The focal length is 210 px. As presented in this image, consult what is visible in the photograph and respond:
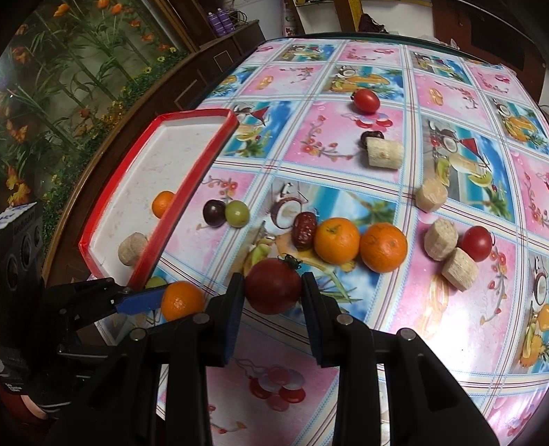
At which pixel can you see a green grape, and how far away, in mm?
(236, 212), 195 mm

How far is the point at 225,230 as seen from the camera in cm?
21.5

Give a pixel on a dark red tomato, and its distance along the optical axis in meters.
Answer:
(272, 287), 0.103 meters

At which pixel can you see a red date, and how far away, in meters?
(304,229), 0.166 meters

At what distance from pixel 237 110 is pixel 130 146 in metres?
0.824

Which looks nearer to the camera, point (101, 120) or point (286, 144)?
point (286, 144)

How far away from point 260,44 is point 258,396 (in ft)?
2.530

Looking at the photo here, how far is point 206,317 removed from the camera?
0.075m

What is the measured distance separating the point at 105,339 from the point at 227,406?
21.1 cm

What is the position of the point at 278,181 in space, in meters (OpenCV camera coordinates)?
(0.004, -0.043, 0.220)

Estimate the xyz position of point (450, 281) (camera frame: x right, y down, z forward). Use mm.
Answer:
(134, 44, 116)

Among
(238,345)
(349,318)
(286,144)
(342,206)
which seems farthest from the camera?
(286,144)

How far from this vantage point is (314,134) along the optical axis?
0.772ft

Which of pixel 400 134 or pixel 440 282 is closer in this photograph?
pixel 440 282

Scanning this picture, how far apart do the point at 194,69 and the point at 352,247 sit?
4.513 feet

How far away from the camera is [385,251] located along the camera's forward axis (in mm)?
129

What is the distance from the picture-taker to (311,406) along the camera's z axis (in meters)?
0.116

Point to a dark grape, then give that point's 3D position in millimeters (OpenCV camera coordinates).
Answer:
(214, 212), at (-58, -10, 202)

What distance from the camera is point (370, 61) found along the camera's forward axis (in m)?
0.290

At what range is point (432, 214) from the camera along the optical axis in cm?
15.1

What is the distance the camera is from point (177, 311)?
5.13 inches
